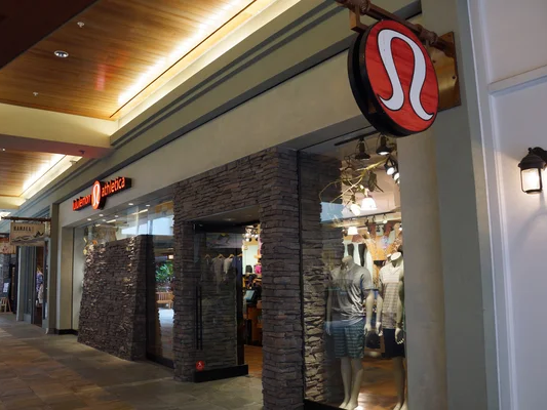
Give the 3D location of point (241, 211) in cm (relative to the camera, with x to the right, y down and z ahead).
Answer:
(-42, 9, 667)

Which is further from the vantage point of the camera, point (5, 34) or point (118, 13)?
point (118, 13)

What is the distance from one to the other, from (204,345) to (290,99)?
4072 millimetres

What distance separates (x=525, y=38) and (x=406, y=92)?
3.51ft

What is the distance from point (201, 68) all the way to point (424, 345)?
4860 millimetres

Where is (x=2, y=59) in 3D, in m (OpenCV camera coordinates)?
(-2.61, -1.40, 4.87)

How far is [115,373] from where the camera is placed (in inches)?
324

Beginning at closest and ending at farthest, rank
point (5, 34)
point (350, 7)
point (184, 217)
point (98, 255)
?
point (350, 7) → point (5, 34) → point (184, 217) → point (98, 255)

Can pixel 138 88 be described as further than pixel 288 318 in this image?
Yes

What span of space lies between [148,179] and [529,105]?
6.82 meters

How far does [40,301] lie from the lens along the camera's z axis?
17.1 metres

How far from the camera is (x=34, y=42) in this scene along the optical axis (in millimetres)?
4578

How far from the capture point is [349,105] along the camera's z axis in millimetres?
4781

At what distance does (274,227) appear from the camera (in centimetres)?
564

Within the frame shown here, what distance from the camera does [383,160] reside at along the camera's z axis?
4.97 metres

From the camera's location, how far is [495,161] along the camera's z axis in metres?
3.61

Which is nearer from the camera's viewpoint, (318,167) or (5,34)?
(5,34)

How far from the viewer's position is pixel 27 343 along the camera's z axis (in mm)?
12239

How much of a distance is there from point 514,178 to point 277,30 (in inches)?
117

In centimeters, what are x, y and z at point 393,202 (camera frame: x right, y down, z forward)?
(114, -2, 475)

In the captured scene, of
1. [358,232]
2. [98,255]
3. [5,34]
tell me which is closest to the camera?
[5,34]

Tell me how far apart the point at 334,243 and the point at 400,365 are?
1.49 m

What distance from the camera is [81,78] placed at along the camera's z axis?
7.80 meters
